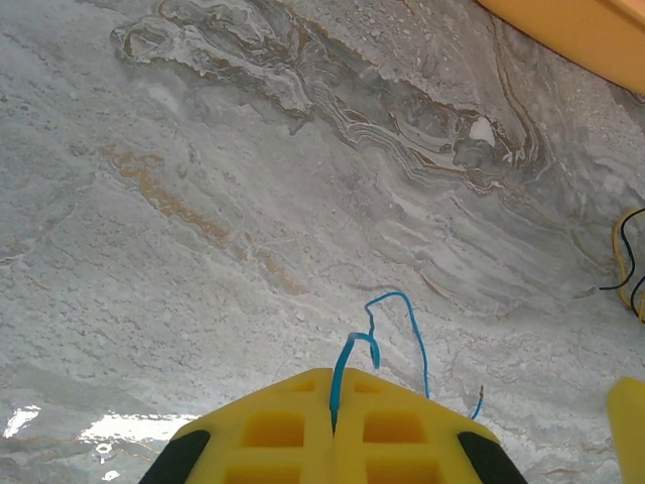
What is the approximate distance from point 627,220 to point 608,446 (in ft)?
0.58

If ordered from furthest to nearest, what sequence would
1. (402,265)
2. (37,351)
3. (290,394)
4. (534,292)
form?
(534,292)
(402,265)
(37,351)
(290,394)

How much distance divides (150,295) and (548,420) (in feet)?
0.92

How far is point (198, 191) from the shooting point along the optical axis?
0.20 meters

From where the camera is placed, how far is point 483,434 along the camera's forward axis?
0.06 m

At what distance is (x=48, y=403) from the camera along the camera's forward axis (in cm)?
17.9

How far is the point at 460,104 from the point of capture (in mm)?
262

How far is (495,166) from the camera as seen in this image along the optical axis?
270mm

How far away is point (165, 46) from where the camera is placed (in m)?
0.20

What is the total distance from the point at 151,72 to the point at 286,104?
0.07 m

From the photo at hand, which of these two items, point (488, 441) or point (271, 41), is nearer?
point (488, 441)

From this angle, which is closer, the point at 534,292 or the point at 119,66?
the point at 119,66

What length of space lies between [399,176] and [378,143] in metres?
0.02

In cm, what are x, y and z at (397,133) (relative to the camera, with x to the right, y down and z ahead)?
(4.3, -6.8, 24.5)

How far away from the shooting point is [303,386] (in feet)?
0.27

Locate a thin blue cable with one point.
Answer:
(411, 315)

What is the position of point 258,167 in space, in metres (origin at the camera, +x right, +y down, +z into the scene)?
(-0.037, -0.041, 0.215)

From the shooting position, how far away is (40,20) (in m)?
0.18
